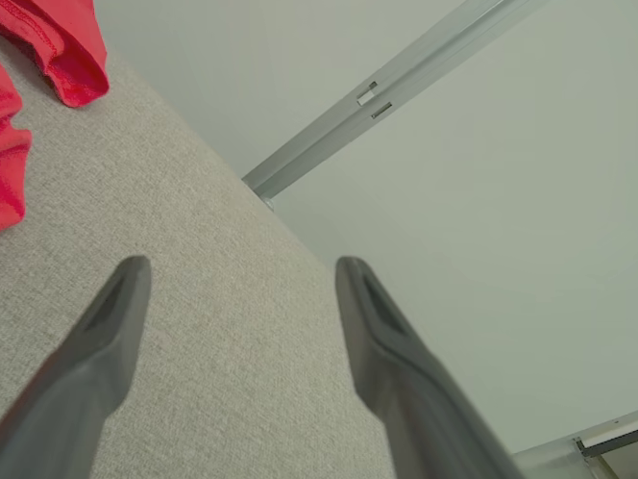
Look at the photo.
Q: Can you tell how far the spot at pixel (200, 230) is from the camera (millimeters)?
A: I'd estimate 328 mm.
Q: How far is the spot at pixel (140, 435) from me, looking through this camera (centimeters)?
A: Somewhere near 19.9 cm.
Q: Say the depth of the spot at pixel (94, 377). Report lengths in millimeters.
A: 70 mm.
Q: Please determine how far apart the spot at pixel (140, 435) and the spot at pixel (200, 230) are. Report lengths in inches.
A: About 6.3 in.
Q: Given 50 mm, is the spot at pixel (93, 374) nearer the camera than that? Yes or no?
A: No.
